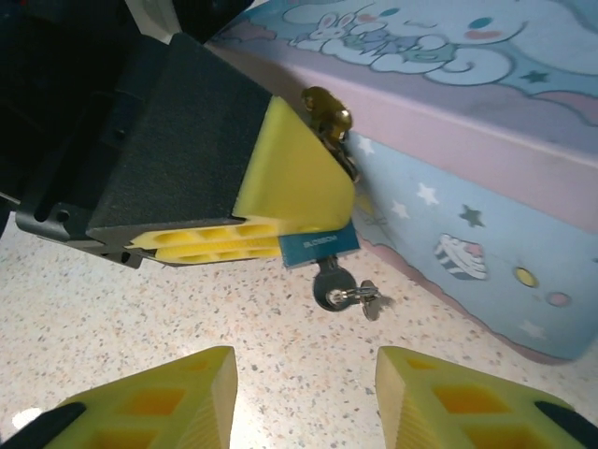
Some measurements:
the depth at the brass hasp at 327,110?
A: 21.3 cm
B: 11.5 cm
B
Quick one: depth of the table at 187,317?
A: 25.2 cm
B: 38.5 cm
A
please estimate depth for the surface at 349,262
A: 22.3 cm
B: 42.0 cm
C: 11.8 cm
A
